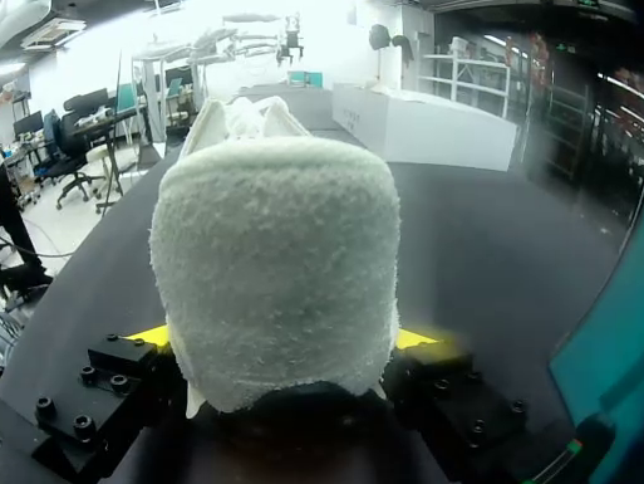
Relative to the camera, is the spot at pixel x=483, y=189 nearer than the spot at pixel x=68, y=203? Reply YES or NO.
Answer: YES
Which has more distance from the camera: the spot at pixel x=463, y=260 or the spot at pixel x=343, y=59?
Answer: the spot at pixel x=343, y=59
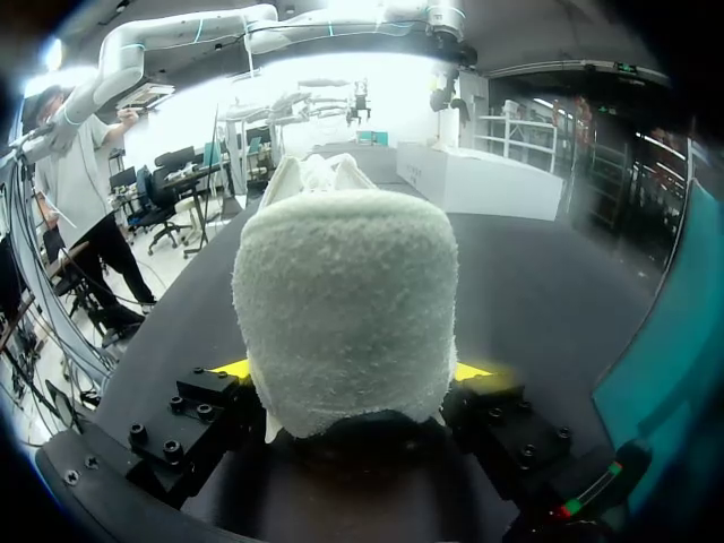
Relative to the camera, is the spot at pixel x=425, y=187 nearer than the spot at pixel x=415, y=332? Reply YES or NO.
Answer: NO
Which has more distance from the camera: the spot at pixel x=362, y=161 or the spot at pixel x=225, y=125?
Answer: the spot at pixel x=225, y=125
